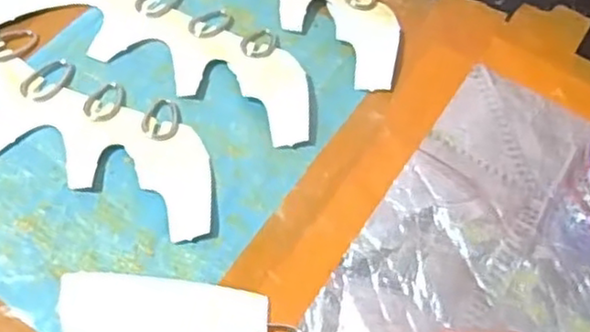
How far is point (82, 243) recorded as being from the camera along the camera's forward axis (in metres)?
0.33

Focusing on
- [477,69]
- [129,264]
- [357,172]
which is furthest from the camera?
[477,69]

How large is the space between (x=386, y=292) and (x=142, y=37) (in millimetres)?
198

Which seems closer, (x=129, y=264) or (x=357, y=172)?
(x=129, y=264)

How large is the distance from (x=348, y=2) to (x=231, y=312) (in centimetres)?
20.2

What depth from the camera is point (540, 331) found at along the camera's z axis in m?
0.34

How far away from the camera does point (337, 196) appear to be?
0.36 m

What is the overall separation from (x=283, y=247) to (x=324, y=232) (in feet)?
0.07

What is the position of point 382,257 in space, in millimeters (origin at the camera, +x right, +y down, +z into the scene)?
(42, 44, 345)

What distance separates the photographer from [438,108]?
0.39 m

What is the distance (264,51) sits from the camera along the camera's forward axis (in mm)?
395

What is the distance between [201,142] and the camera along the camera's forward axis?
367mm

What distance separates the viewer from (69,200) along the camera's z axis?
344 millimetres

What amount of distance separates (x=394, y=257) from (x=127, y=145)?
149mm

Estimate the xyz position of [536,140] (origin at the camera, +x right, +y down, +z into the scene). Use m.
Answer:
(0.132, -0.015, 0.388)

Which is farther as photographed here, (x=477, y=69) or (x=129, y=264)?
(x=477, y=69)

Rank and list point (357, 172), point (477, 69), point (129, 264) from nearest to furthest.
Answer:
1. point (129, 264)
2. point (357, 172)
3. point (477, 69)

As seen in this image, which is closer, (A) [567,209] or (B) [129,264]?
(B) [129,264]

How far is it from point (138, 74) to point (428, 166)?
0.17 metres

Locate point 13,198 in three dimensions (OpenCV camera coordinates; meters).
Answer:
(-0.144, 0.016, 0.342)

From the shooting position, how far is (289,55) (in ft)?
1.30

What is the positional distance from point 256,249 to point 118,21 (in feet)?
0.54

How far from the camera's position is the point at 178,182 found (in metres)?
0.35
